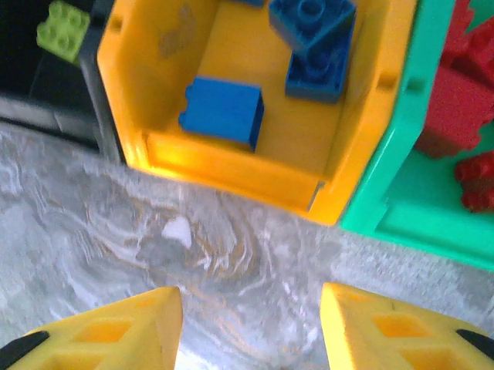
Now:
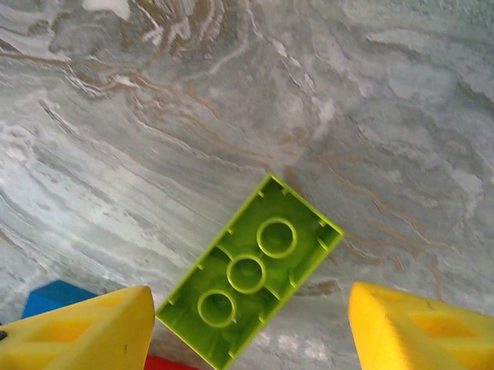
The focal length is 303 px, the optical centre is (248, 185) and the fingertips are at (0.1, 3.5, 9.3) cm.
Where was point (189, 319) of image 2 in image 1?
out of view
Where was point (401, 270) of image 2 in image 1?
out of view
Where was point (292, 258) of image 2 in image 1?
out of view
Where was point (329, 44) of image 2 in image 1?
[318, 290]
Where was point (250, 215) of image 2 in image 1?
out of view
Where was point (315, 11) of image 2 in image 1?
[311, 266]
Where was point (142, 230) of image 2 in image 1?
out of view
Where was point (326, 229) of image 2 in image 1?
out of view
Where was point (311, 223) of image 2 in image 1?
out of view
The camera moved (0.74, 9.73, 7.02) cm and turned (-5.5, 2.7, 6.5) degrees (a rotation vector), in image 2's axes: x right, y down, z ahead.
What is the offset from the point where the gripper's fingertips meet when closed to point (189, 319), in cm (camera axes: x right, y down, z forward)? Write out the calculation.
In image 1: out of view, so can't triangulate
Estimated depth ≈ 10.8 cm
Right of the camera = (x - centre x) · depth / focal length = (189 - 248) · 10.8 / 303 = -2.1 cm
Down from the camera = (y - centre y) · depth / focal length = (319 - 185) · 10.8 / 303 = 4.8 cm
Offset = (right, down, depth) - fingertips = (-2.1, 4.8, 10.8) - (0.1, 3.5, 9.3) = (-2.2, 1.3, 1.5) cm
Would the fingertips close on that exact spot? maybe
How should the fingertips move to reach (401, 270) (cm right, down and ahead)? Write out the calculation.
In image 1: out of view, so can't triangulate
Estimated depth ≈ 11.7 cm
Right of the camera = (x - centre x) · depth / focal length = (401 - 248) · 11.7 / 303 = 5.9 cm
Down from the camera = (y - centre y) · depth / focal length = (270 - 185) · 11.7 / 303 = 3.3 cm
Offset = (right, down, depth) - fingertips = (5.9, 3.3, 11.7) - (0.1, 3.5, 9.3) = (5.8, -0.2, 2.4) cm
Would the fingertips close on that exact spot? no
